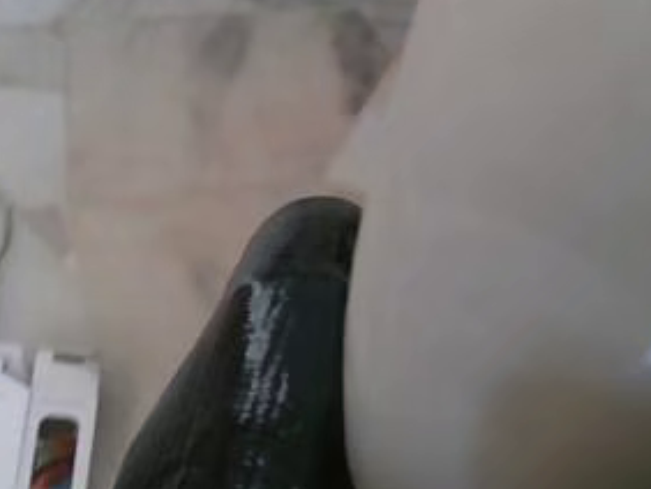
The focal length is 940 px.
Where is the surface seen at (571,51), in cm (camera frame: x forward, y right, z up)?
(7.9, 2.1, 1.6)

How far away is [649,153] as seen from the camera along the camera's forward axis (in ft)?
0.259

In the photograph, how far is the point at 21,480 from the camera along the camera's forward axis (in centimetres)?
77.1

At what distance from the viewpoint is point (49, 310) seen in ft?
2.989

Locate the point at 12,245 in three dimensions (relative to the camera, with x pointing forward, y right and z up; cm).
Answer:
(94.9, -31.9, -0.1)

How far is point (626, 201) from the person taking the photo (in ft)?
0.266

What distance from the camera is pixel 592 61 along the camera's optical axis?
0.078 meters

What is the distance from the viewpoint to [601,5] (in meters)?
0.077

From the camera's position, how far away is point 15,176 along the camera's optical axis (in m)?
1.005

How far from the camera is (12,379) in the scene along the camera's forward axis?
79.8 cm

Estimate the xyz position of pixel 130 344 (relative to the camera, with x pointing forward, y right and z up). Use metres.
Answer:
(0.904, -0.189, -0.097)

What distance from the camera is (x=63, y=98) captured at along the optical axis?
1.095 m
